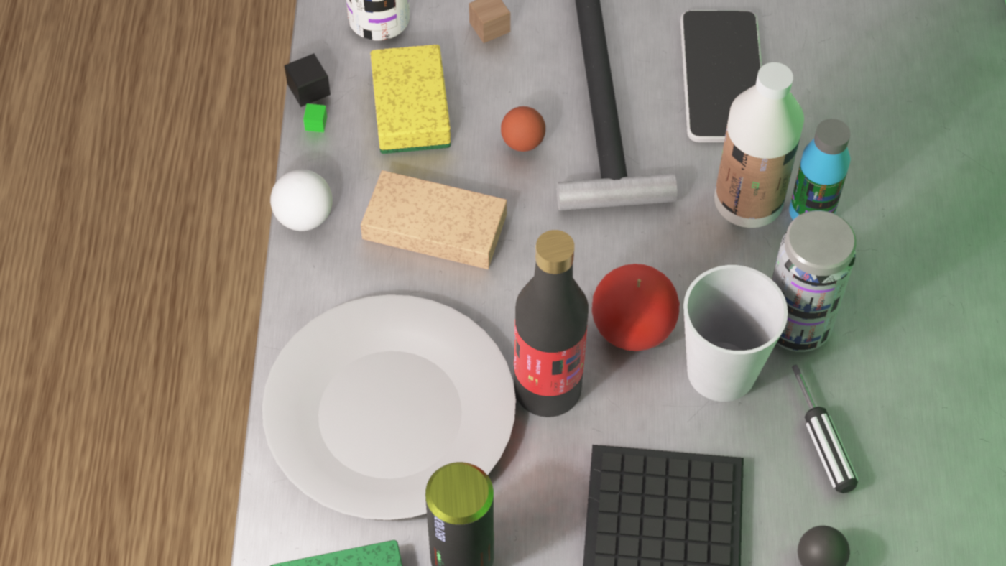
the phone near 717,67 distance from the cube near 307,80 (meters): 0.40
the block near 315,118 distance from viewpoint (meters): 1.70
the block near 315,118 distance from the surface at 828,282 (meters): 0.53
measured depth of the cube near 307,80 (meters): 1.70
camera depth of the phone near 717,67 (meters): 1.74
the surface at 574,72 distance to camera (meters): 1.75
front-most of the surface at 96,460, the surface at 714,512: surface at 714,512
